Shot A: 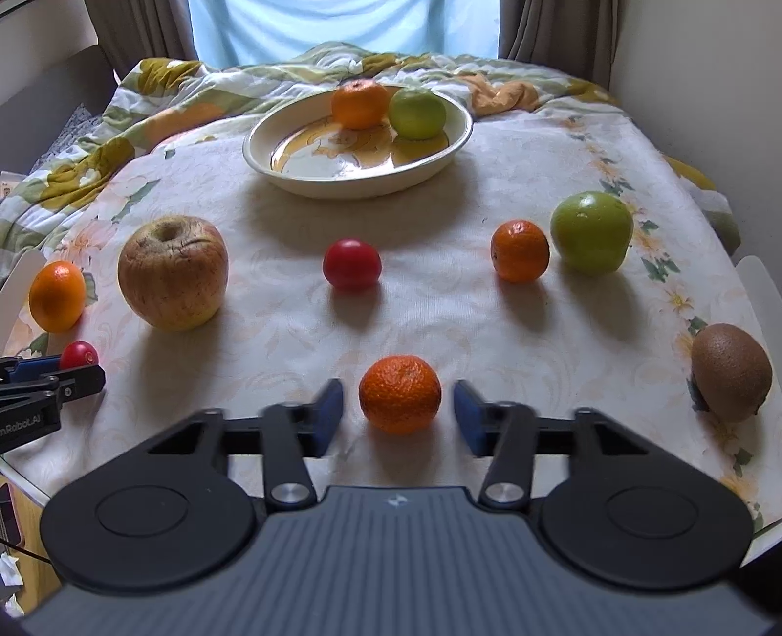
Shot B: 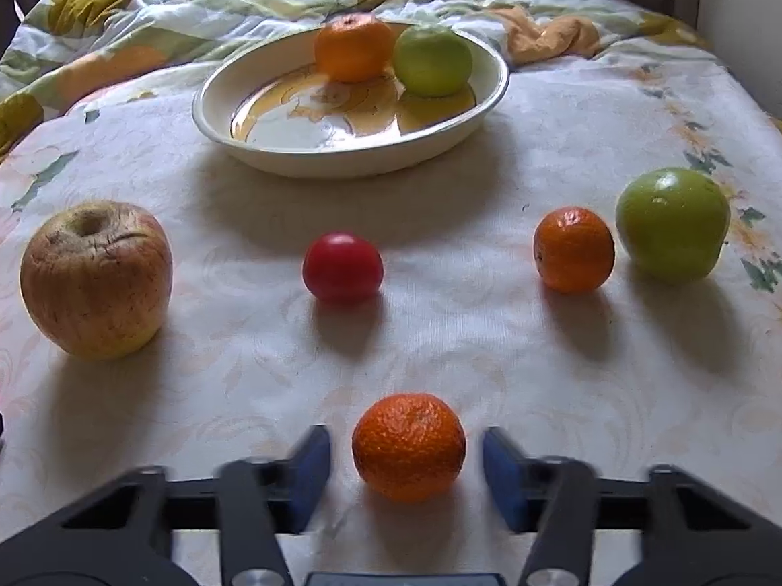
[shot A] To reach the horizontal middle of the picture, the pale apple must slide right.
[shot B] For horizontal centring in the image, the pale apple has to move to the right.
